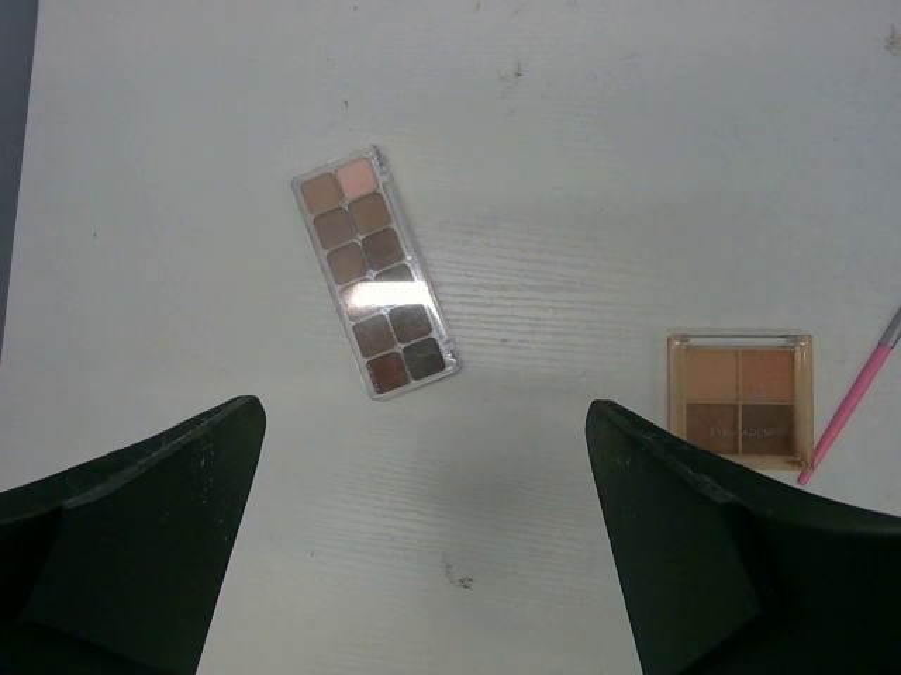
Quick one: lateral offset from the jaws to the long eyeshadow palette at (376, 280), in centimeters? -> Left by 3.2 cm
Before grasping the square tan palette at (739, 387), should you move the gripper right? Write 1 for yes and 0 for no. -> 1
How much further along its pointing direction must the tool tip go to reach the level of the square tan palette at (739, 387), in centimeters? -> Roughly 7.6 cm
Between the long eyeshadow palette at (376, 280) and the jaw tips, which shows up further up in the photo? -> The long eyeshadow palette at (376, 280)
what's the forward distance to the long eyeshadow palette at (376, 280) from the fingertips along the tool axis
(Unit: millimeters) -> Roughly 133 mm
